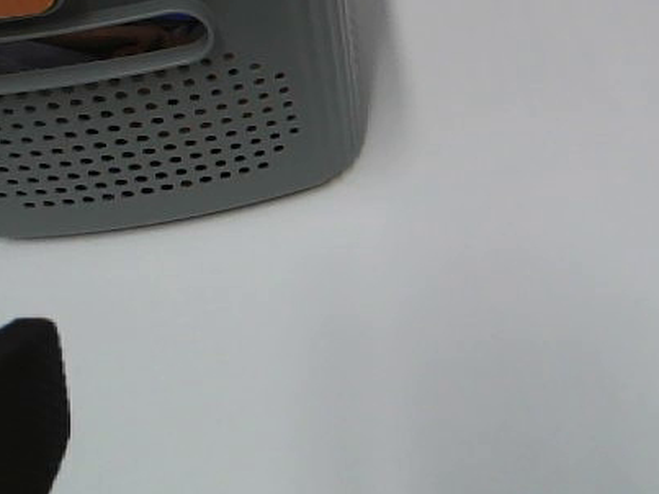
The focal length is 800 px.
how much to nudge the hand left or right for the grey perforated basket @ (143, 131)
[cm]
left 11.1

How far must the end effector move forward until its tips are level with the grey perforated basket @ (143, 131)? [cm] Leave out the unit.
26.8

